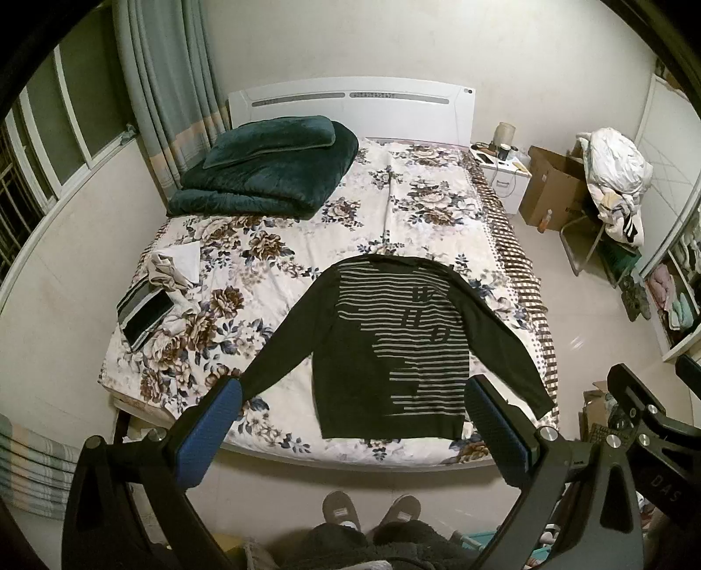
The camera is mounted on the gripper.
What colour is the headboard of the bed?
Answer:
The headboard is white.
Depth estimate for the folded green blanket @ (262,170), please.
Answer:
About 101.3 cm from the camera.
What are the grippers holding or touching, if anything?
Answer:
The grippers don't appear to be holding anything, though their tips overlap the sweater's edges in view.
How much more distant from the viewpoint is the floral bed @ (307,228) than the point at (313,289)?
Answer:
It's 18.0 cm deeper.
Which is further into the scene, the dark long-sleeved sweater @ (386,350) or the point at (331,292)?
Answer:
The point at (331,292) is further away.
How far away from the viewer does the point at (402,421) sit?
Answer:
Its depth is about 61.4 cm.
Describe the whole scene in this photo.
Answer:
A bedroom is seen from above the foot of a bed, with a dark striped sweater spread out on a floral sheet and folded bedding near the headboard. A window and curtain are on the left, and a bedside table, a cardboard box and a chair piled with fabric are on the right. Black gripper parts and the feet of a person standing by the bed show at the bottom.
